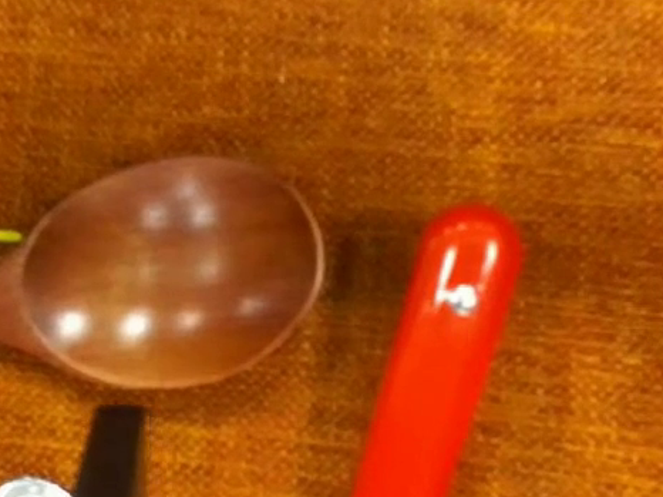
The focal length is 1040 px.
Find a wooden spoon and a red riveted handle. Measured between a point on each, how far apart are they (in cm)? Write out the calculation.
Wooden spoon: at (155, 286), depth ~ 18.4 cm
Red riveted handle: at (464, 275), depth ~ 16.9 cm
Offset across the image ~ 5.1 cm
Depth offset = 18.4 - 16.9 = 1.5 cm
Total distance = sqrt(offset across the image**2 + depth offset**2) = sqrt(5.1**2 + 1.5**2) = 5.3 cm
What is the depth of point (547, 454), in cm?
18.7
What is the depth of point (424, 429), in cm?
17.1
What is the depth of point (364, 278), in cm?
19.2
